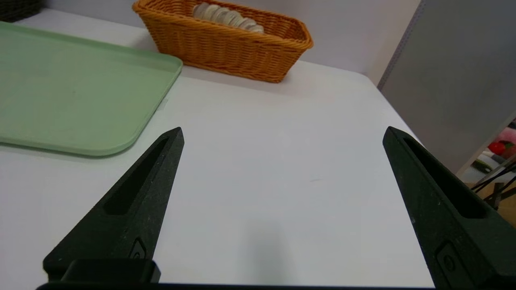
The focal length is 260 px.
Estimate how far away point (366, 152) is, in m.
0.362
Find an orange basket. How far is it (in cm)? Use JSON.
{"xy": [225, 44], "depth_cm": 42.2}
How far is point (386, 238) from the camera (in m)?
0.250
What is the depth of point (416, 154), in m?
0.100
